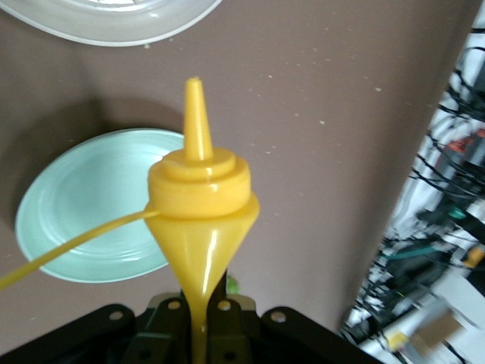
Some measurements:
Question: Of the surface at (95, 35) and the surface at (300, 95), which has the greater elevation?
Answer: surface at (95, 35)

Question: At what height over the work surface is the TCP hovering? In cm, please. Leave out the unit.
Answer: 17.6

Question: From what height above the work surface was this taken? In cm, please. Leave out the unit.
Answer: 25.8

